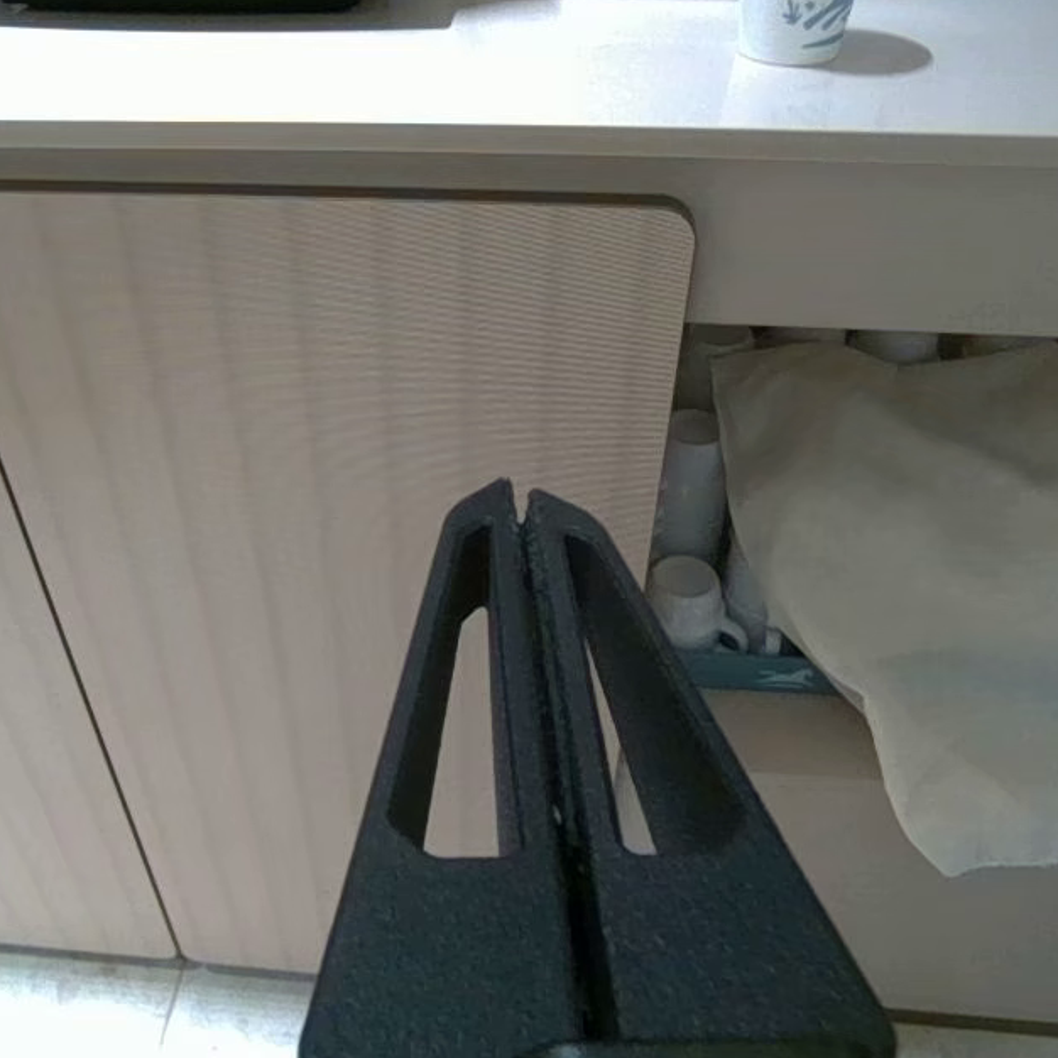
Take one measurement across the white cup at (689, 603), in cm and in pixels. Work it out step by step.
Actual size ≈ 8.0 cm
Endpoints: (667, 559), (712, 647)
Size in pixels = √((712 − 667)² + (647 − 559)²) = 99 px
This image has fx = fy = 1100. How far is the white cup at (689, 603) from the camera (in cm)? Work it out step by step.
Distance = focal length × actual size ÷ size in pixels = 1100 × 8.0 ÷ 99 = 88.9 cm
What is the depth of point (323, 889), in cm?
98.6
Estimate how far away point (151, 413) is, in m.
0.652
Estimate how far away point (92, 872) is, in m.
1.025
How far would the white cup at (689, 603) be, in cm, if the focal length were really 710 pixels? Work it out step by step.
Distance = focal length × actual size ÷ size in pixels = 710 × 8.0 ÷ 99 = 57.4 cm
